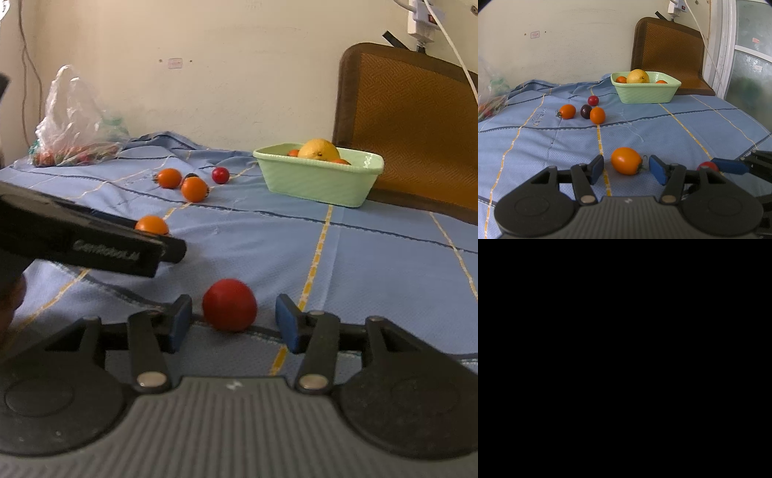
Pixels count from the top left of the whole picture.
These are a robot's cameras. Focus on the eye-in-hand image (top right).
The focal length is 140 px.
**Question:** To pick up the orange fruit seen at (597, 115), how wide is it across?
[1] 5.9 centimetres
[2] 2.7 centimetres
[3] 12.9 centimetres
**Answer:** [2]

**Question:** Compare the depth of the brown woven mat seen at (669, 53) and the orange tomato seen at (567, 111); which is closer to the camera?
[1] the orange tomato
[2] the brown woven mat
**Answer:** [1]

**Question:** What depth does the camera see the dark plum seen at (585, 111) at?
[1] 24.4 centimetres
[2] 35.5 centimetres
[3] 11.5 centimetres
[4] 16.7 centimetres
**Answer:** [1]

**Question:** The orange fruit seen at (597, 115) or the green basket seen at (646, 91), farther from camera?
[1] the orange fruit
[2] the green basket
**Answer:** [2]

